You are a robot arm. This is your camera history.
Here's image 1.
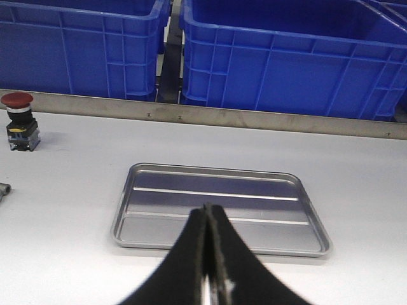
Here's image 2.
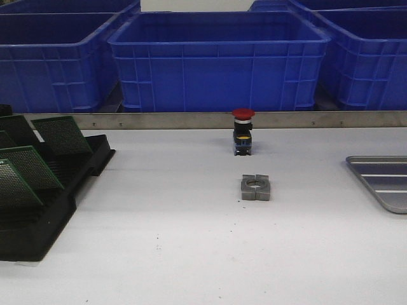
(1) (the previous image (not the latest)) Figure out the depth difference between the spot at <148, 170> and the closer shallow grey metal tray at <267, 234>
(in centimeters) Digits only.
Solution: 8.3
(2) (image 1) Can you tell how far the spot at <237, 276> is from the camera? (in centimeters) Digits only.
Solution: 7.1
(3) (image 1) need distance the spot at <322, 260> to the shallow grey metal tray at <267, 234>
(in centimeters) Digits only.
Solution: 6.2
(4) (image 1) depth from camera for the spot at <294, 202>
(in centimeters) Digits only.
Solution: 41.0
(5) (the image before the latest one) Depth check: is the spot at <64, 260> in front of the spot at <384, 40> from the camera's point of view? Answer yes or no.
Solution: yes
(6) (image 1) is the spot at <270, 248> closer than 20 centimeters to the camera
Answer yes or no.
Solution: no
